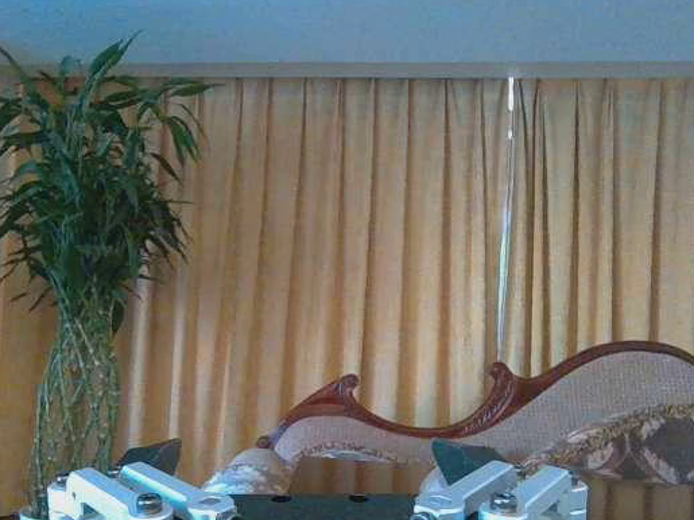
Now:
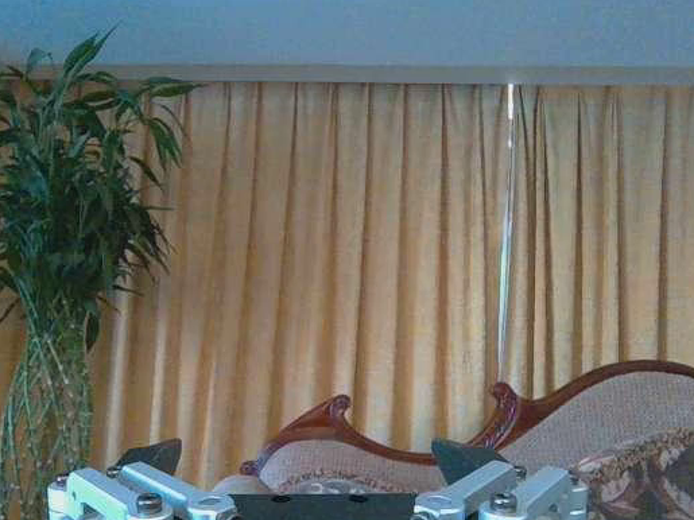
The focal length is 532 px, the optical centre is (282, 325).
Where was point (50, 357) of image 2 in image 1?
[81, 341]
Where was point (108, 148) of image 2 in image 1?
[130, 146]
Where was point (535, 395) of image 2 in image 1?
[531, 373]
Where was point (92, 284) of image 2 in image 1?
[118, 274]
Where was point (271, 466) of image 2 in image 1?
[285, 440]
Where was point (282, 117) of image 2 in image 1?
[292, 112]
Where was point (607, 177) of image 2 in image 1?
[603, 166]
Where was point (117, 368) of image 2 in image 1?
[139, 351]
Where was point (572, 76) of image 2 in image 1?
[570, 69]
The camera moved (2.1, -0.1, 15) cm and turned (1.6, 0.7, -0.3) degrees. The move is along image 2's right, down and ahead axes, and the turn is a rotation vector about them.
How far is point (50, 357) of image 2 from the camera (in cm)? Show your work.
Same point in image 1: (81, 341)
Lens distortion: small
Corrected for the turn = (81, 341) rotated by (-1.6, -0.7, 0.3) degrees = (73, 355)
Shift in x = 73 - 50 = 23 px
Pixels from centre = 73 - 282 = -209 px
Depth = (focal length * move right - pixels from centre * move ahead) / shift = (532 * 2.1 - (-209) * 15) / 23 = (1117.2 - (-3135)) / 23 = 4252.2 / 23 = 184.9 cm
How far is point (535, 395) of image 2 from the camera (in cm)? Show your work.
Same point in image 1: (531, 373)
Lens distortion: small
Corrected for the turn = (531, 373) rotated by (-1.6, -0.7, 0.3) degrees = (524, 389)
Shift in x = 524 - 535 = -11 px
Pixels from centre = 524 - 282 = 242 px
Depth = (focal length * move right - pixels from centre * move ahead) / shift = (532 * 2.1 - 242 * 15) / (-11) = (1117.2 - 3630) / (-11) = -2512.8 / (-11) = 228.4 cm
